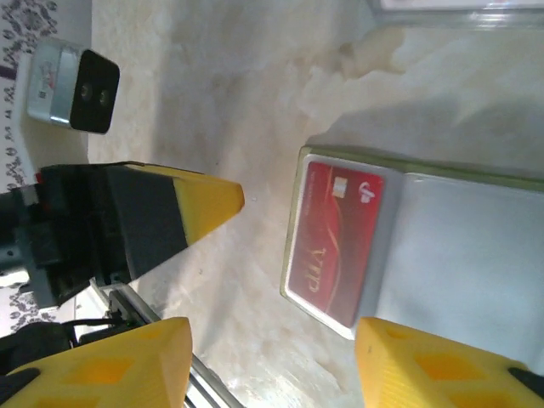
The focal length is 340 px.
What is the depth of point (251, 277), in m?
0.27
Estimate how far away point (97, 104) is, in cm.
19.1
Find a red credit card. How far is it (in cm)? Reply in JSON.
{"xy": [342, 197], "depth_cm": 18.5}
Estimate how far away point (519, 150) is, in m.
0.14
